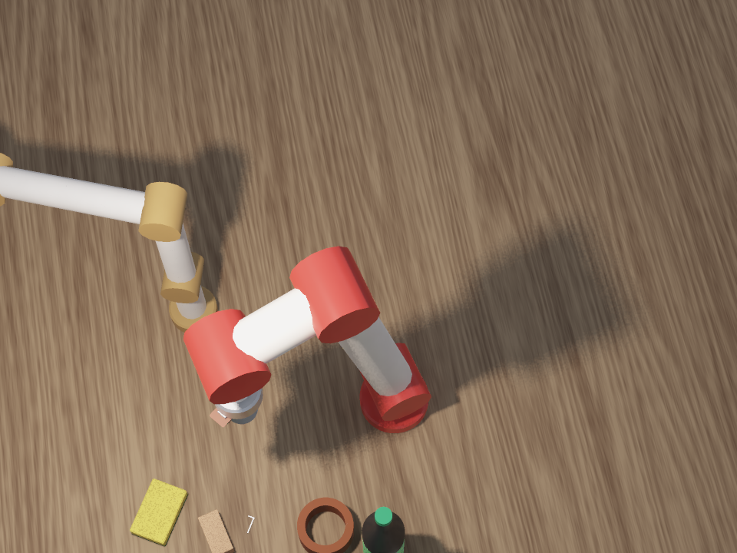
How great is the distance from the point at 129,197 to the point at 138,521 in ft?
2.110

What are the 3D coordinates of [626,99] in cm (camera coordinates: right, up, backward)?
(56.5, 38.8, -297.9)

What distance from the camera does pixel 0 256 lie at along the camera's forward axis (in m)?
2.840

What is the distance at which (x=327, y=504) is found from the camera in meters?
2.572

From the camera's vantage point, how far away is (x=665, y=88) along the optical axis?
2.989 meters

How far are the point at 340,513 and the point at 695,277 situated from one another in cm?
88.5

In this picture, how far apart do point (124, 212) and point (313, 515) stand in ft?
2.290

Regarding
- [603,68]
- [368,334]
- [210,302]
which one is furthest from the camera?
[603,68]

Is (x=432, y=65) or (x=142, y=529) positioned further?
(x=432, y=65)

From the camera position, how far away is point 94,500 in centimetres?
262.9

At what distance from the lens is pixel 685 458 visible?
265.1 cm

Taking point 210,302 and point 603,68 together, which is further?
point 603,68

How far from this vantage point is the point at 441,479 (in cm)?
263.9

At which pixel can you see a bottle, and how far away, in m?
[383,532], 2.355 m

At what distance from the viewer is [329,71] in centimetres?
301.5

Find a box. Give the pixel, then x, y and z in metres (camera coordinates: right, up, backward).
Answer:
(216,533), at (-0.288, -0.486, -2.571)

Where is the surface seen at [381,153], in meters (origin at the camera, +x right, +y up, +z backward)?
(0.029, 0.266, -2.931)

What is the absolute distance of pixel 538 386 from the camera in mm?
2714

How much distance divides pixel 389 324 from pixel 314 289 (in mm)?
730
